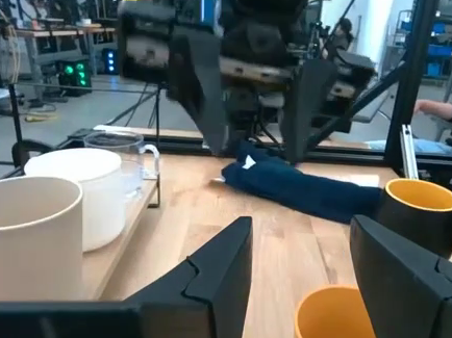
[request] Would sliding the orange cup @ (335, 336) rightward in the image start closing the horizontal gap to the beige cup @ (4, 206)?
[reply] No
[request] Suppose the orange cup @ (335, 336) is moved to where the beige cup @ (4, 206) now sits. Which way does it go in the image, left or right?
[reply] Left
